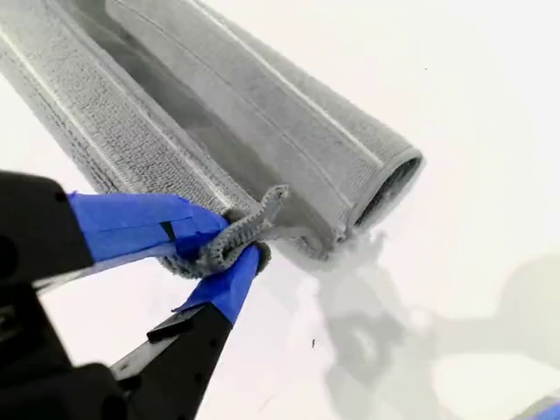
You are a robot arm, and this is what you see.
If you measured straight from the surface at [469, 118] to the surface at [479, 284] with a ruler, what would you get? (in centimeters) 7.4
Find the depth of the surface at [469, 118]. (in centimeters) 17.9
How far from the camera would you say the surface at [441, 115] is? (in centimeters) 18.4
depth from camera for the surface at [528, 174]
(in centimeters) 16.8
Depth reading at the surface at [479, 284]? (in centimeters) 17.7
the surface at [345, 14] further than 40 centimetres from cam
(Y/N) N.
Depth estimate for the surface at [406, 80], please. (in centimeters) 19.0
